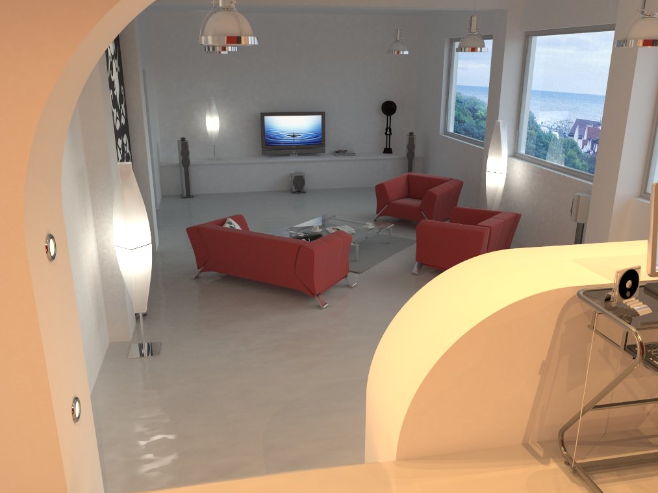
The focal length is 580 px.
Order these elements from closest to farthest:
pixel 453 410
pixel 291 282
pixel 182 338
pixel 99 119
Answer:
1. pixel 453 410
2. pixel 99 119
3. pixel 182 338
4. pixel 291 282

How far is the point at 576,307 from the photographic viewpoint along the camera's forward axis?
2379mm

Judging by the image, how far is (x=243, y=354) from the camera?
5361 millimetres

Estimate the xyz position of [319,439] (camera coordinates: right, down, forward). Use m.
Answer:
(-0.07, 1.40, 4.17)

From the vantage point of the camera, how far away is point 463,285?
259 cm

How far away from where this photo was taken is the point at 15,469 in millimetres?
2118

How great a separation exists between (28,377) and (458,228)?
559cm

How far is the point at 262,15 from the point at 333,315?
7714 mm

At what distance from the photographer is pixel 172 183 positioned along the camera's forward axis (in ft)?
38.2

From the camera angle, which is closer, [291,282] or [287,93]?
[291,282]

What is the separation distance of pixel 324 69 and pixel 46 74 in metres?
10.9

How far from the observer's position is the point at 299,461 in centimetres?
394

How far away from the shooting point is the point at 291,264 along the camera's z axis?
632cm

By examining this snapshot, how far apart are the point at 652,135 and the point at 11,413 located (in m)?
6.24

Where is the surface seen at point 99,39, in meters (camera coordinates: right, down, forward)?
(-0.78, -0.70, 1.96)

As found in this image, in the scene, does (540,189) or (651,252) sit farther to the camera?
(540,189)

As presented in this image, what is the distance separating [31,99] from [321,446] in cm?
311

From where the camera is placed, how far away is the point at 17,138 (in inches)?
70.2

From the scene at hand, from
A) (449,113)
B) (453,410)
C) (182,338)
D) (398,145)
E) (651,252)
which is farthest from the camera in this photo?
(398,145)

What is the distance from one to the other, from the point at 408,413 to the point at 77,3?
1893 mm

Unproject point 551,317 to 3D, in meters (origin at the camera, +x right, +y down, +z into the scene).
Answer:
(0.92, 0.29, 2.37)

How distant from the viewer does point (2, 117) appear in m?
1.76

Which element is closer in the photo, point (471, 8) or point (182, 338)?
point (182, 338)
